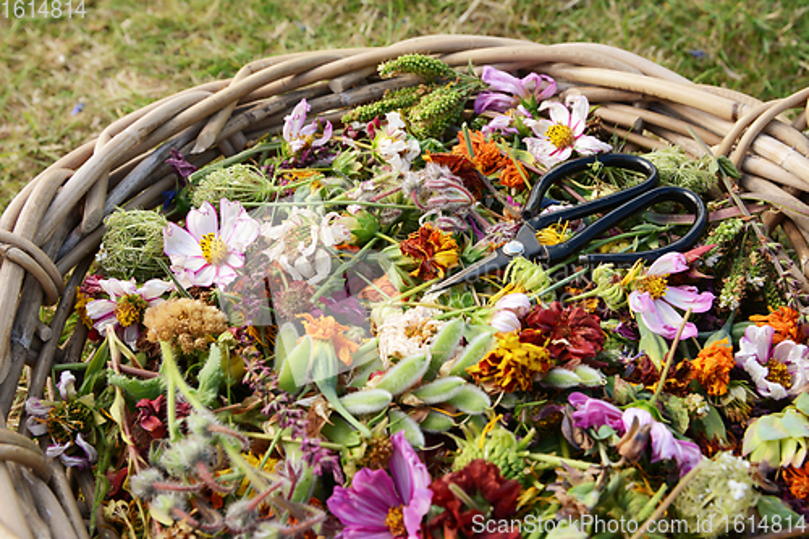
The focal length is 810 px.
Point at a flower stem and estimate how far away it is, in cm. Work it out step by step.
Location: (669, 360)
Endpoints: (651, 405), (688, 309)
Span in the image = sqrt((688 - 651)**2 + (405 - 309)**2) = 103 px
Physical span ~ 4.9 cm
Depth = focal length * physical span / span in the image = 810 * 4.9 / 103 = 38.5 cm
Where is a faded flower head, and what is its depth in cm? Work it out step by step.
Location: (211, 245)
Endpoints: (173, 271), (248, 216)
Span in the image = sqrt((248 - 173)**2 + (271 - 216)**2) = 93 px
Physical span ~ 5.0 cm
Depth = focal length * physical span / span in the image = 810 * 5.0 / 93 = 43.5 cm
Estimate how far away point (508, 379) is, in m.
0.37
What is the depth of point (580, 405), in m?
0.38
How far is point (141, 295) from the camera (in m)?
0.44
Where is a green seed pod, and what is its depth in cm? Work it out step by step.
Location: (416, 67)
Endpoints: (379, 67), (453, 70)
Span in the image = sqrt((453 - 379)**2 + (70 - 67)**2) = 74 px
Physical span ~ 4.6 cm
Depth = focal length * physical span / span in the image = 810 * 4.6 / 74 = 50.4 cm
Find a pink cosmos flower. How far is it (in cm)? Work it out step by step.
Location: (625, 423)
Endpoints: (568, 397), (701, 458)
Span in the image = sqrt((701 - 568)**2 + (458 - 397)**2) = 146 px
Physical span ~ 6.7 cm
Depth = focal length * physical span / span in the image = 810 * 6.7 / 146 = 37.2 cm
